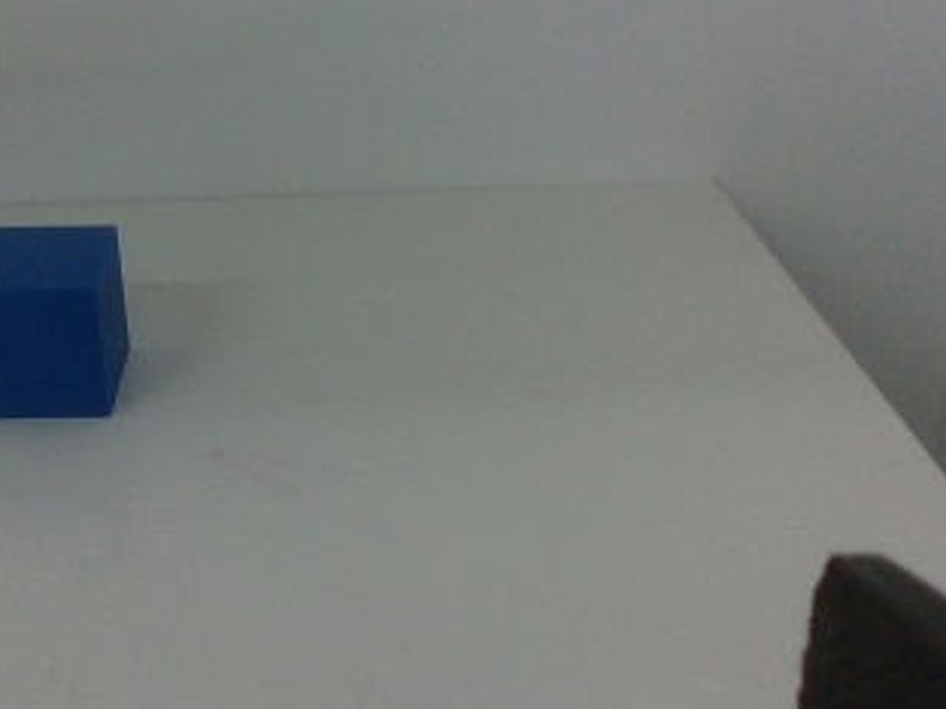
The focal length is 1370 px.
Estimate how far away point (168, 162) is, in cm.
65.1
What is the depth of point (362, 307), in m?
0.545
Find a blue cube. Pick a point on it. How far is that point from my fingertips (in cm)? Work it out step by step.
Where the fingertips would meet: pixel (385, 655), depth ≈ 11.9 cm
Blue cube: pixel (34, 292), depth ≈ 45.3 cm
Ahead = object depth - fingertip depth = 45.3 - 11.9 = 33.4 cm
Right of the fingertips ≈ -9.5 cm
Down from the fingertips ≈ -3.0 cm
Distance = sqrt(ahead^2 + right^2 + down^2) = sqrt(33.4^2 + (-9.5)^2 + (-3.0)^2) = 34.9 cm
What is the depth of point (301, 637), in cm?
36.5
